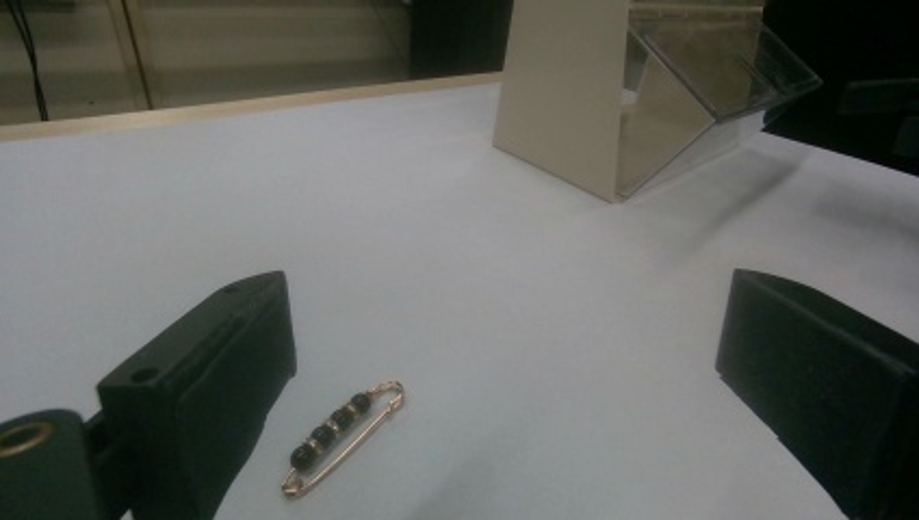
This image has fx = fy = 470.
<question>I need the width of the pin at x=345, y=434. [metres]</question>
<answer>0.014</answer>
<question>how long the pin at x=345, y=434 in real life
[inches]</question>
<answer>2.2</answer>
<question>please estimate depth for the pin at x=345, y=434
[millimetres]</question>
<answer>169</answer>
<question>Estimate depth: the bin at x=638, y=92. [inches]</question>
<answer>12.5</answer>
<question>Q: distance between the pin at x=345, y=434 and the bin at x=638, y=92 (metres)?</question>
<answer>0.283</answer>
